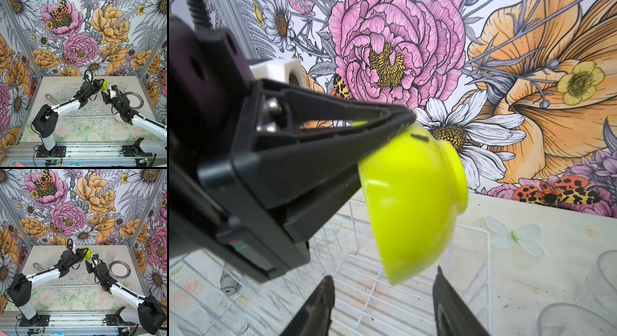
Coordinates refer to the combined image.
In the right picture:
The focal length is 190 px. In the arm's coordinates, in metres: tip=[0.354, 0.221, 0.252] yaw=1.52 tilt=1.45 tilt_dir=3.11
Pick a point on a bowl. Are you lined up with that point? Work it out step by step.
Bowl: at (410, 209)
Spot straight below the gripper: (381, 285)
Gap right in the picture: about 0.017 m
Gap up in the picture: about 0.011 m
Picture right, in the arm's axes = (cos(yaw), sin(yaw)) = (cos(1.52), sin(1.52)) = (0.051, 0.999)
Picture up, in the arm's axes = (-sin(yaw), cos(yaw)) = (-0.999, 0.051)
Move = gap right * picture right + gap up * picture up = 0.017 * (0.051, 0.999) + 0.011 * (-0.999, 0.051) = (-0.010, 0.018) m
Goal = tip + move = (0.354, 0.221) + (-0.010, 0.018) = (0.344, 0.239) m
Distance to move = sqrt((-0.010)^2 + 0.018^2) = 0.021 m
Lined up (within 0.02 m)? 0.021 >= 0.02, so no
